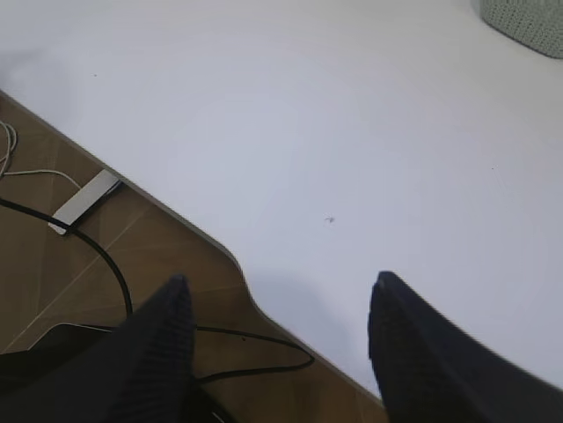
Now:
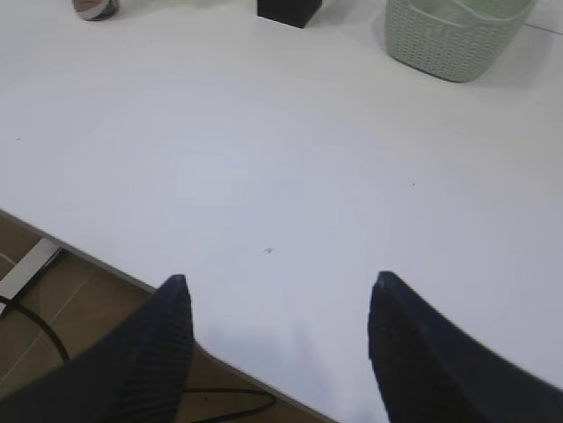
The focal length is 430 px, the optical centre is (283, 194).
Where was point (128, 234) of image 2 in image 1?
[193, 184]
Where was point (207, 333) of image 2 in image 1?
[260, 291]
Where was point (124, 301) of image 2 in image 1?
[175, 237]
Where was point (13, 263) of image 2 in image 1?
[79, 187]
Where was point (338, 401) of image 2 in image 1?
hidden
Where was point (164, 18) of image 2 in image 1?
out of view
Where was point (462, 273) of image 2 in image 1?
[530, 270]
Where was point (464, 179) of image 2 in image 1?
[548, 168]
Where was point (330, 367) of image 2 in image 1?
hidden
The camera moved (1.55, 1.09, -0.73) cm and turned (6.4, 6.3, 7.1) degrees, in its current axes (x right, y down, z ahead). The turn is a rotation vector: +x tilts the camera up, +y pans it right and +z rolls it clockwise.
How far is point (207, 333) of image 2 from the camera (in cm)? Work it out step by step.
Same point in image 1: (260, 291)
Lens distortion: small
With the camera's turn undone = (260, 291) rotated by (-6.4, -6.3, -7.1) degrees = (226, 350)
Parallax in x = 226 - 207 = 19 px
Pixels from centre = 226 - 283 = -57 px
Depth = (focal length * move right - pixels from centre * move ahead) / parallax = (430 * 1.55 - (-57) * (-0.73)) / 19 = (666.5 - 41.61) / 19 = 624.89 / 19 = 32.9 cm
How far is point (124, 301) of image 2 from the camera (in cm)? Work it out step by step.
Same point in image 1: (175, 237)
Lens distortion: small
With the camera's turn undone = (175, 237) rotated by (-6.4, -6.3, -7.1) degrees = (130, 305)
Parallax in x = 130 - 124 = 6 px, too small to triangulate
Depth ≈ 106.6 cm
